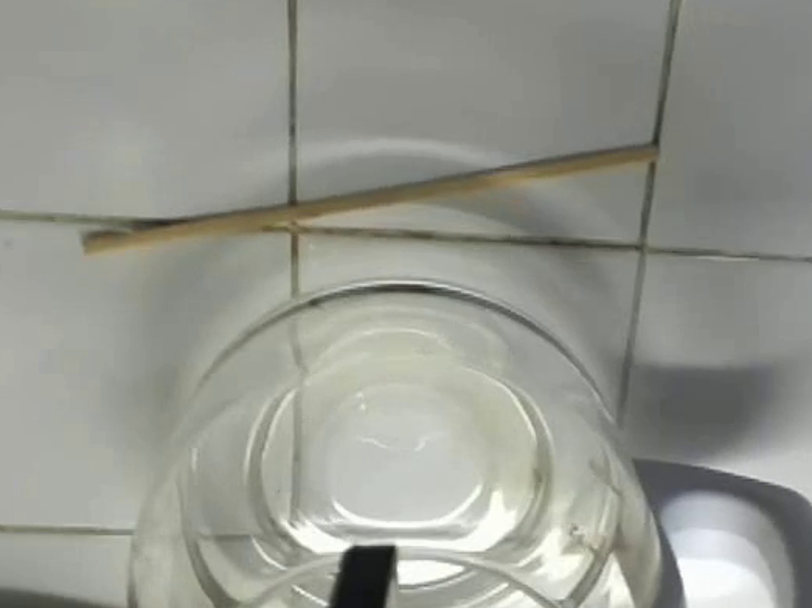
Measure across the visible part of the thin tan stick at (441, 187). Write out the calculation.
Physical size ≈ 18.2 cm
Edge pixels: (83, 246), (656, 153)
Size in the image = √((656 - 83)² + (246 - 153)²) = 580 px
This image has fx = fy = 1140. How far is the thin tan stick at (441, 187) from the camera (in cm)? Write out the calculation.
Depth = focal length · physical size / size in the image = 1140 · 18.2 / 580 = 35.8 cm
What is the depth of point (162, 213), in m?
0.354
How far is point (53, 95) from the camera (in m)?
0.337
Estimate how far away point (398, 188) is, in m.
0.355
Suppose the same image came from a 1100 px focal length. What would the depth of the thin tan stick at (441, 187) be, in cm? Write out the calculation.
Depth = focal length · physical size / size in the image = 1100 · 18.2 / 580 = 34.5 cm
